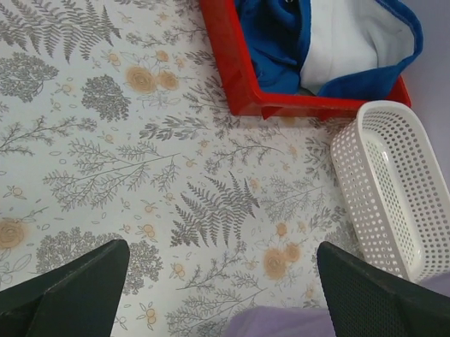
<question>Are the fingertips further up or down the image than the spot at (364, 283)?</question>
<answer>up</answer>
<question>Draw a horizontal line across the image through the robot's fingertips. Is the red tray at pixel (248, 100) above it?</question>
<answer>yes</answer>
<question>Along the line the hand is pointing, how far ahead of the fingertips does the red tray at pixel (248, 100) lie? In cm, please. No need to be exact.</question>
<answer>approximately 33 centimetres</answer>
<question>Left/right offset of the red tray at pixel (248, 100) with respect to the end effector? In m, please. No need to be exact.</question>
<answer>right by 0.03 metres</answer>
